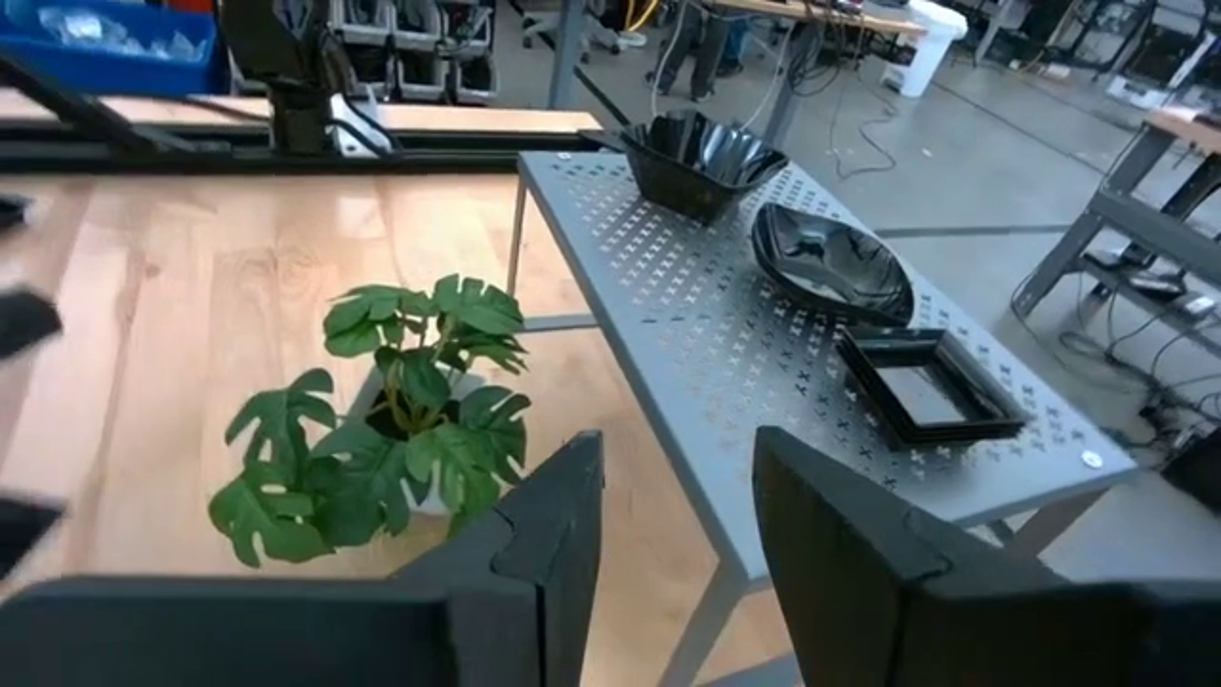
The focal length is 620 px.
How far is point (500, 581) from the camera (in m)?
0.058
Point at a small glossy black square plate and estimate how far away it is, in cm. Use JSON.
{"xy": [935, 394], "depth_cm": 28.7}
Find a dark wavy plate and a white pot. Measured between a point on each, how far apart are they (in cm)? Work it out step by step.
Dark wavy plate: at (832, 268), depth ≈ 34.1 cm
White pot: at (367, 397), depth ≈ 34.3 cm
Difference in the image plane ≈ 26.8 cm
Depth difference = 34.3 - 34.1 = 0.2 cm
Straight-line distance = √(difference in the image plane² + depth difference²) = √(26.8² + 0.2²) = 26.8 cm
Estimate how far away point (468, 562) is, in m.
0.061
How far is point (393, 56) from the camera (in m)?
2.032
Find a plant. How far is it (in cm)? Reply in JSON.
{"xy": [311, 499], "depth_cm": 28.1}
